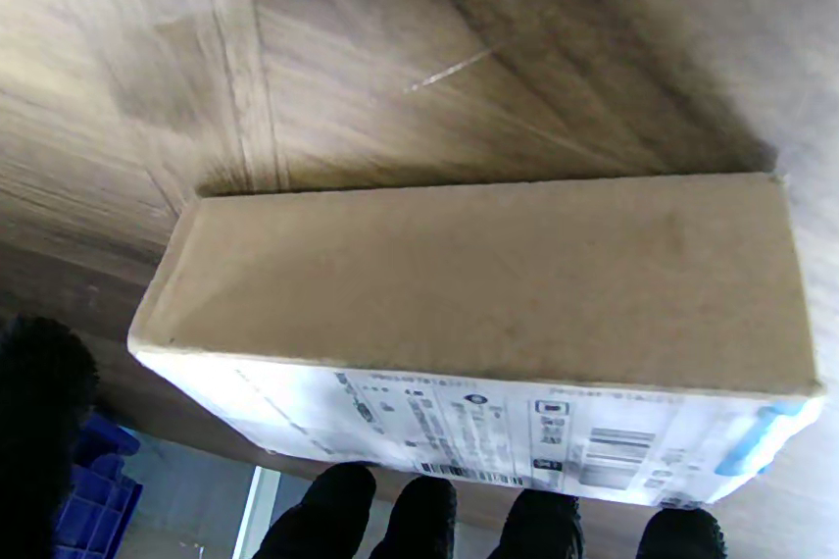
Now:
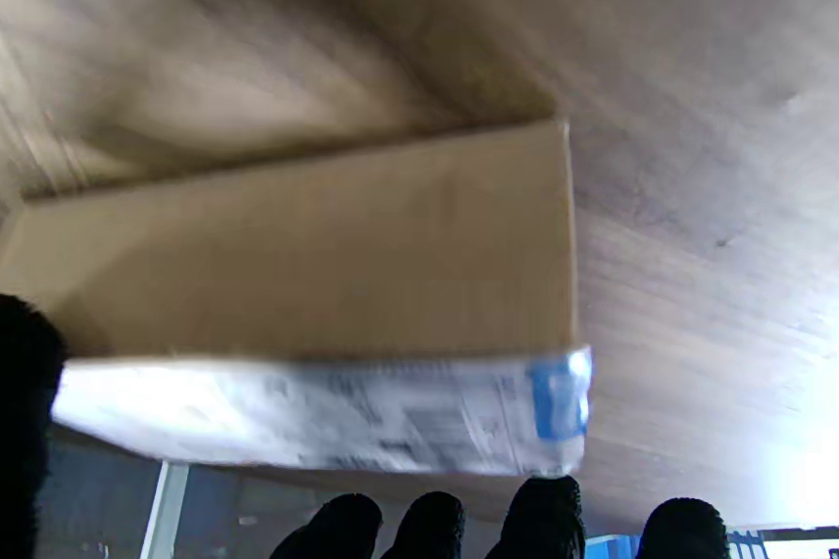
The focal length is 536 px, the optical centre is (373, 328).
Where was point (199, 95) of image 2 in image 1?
[432, 110]
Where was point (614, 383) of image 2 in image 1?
hidden
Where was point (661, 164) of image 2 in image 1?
out of view
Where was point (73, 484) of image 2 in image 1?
[174, 482]
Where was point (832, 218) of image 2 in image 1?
out of view
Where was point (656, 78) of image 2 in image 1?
out of view
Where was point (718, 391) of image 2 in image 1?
out of view
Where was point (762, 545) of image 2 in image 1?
out of view
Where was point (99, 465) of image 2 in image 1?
[198, 465]
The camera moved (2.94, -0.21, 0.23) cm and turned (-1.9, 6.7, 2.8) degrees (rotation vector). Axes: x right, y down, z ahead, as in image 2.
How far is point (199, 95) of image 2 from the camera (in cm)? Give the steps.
Match in image 1: (432, 110)
Lens distortion: small
With the camera's turn undone = (432, 110) rotated by (1.9, -6.7, -2.8) degrees = (358, 89)
Shift in x = 358 - 199 = 159 px
Pixels from centre = 358 - 373 = -15 px
Depth = (focal length * move right - pixels from centre * move ahead) / shift = (536 * 2.94 - (-15) * 0.23) / 159 = (1575.84 - (-3.45)) / 159 = 1579.29 / 159 = 9.9 cm
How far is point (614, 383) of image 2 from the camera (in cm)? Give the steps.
Match in image 1: hidden, so can't triangulate
Estimated depth ≈ 19.6 cm
